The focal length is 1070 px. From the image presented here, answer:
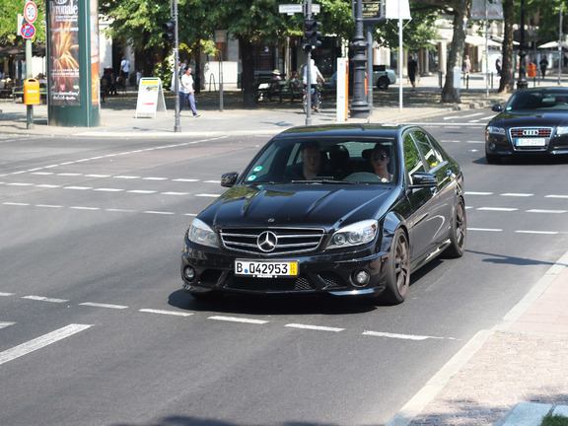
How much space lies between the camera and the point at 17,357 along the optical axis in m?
7.36

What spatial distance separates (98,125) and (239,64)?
38.5 meters

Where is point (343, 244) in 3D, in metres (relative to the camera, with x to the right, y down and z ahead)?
(0.46, 0.24, 8.34)

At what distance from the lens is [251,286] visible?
332 inches

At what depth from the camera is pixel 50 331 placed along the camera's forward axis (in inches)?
320

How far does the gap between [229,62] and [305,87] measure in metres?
28.4

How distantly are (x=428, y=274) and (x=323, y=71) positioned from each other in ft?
147

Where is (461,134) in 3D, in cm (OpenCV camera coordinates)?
(473, -209, 2866)

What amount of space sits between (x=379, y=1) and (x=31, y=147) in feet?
48.4

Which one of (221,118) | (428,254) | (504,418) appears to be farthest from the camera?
(221,118)

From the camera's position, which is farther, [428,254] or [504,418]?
[428,254]

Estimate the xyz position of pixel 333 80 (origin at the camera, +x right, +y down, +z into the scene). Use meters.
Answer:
(2.24, -5.96, 48.22)

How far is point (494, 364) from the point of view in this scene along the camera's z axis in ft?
21.9

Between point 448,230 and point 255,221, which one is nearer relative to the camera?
point 255,221

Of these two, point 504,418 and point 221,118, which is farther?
point 221,118

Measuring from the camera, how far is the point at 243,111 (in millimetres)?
40841

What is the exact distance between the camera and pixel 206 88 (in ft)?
219

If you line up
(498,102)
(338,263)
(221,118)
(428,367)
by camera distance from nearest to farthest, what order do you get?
(428,367)
(338,263)
(221,118)
(498,102)

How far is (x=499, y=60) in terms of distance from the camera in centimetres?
7315

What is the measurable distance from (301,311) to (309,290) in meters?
0.46

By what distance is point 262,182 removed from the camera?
9562mm

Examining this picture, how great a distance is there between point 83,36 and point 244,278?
25147 millimetres

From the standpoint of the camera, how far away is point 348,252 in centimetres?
831
